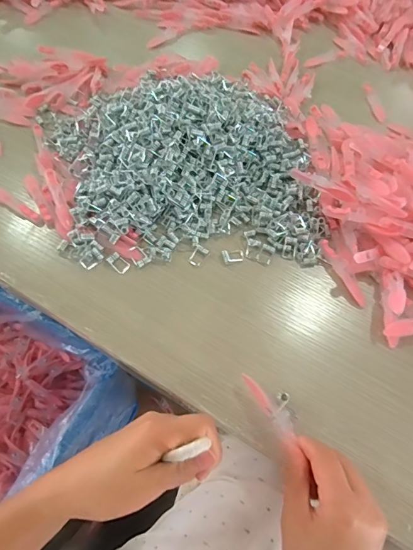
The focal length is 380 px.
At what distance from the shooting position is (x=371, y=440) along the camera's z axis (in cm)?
31.6

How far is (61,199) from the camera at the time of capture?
41.6cm

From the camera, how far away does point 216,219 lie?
41.8 centimetres

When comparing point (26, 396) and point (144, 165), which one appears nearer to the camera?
point (144, 165)

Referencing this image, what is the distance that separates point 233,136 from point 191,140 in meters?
0.05

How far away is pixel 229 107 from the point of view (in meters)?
0.44

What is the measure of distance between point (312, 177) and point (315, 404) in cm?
23.9

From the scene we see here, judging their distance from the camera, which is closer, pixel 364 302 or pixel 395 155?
pixel 364 302

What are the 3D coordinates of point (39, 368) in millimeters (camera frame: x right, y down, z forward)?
(-348, 195, 793)

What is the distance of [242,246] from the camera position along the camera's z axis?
40.8 centimetres

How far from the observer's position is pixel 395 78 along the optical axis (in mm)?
564

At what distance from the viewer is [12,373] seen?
2.568 feet

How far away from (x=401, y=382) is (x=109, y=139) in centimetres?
39.4

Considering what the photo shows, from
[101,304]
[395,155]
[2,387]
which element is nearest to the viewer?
[101,304]

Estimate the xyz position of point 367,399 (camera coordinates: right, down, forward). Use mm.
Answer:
(141, 109, 332)

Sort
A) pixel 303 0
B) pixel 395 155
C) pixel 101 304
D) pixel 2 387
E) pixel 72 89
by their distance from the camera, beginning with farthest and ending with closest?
pixel 2 387, pixel 303 0, pixel 72 89, pixel 395 155, pixel 101 304

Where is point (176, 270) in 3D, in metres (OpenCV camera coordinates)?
(-0.031, -0.005, 0.395)

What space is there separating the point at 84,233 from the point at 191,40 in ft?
2.48

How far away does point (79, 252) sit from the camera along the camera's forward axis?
39.6cm

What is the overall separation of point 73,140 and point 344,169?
1.060 feet

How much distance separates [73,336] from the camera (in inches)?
28.16

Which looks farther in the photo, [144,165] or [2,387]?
[2,387]

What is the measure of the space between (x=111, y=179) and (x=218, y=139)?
0.418 feet
